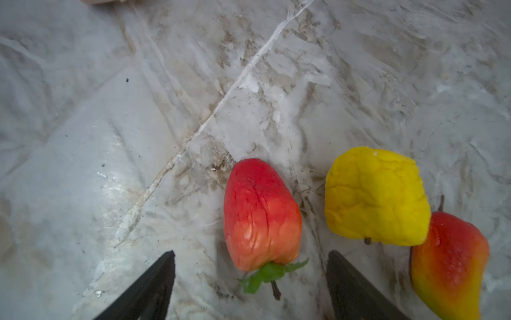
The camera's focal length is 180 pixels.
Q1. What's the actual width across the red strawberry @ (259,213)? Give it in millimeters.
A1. 50

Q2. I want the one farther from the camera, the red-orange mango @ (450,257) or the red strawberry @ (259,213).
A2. red-orange mango

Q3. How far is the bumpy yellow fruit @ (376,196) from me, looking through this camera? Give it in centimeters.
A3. 11.1

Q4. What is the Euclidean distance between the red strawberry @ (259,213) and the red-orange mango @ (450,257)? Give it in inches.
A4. 6.2

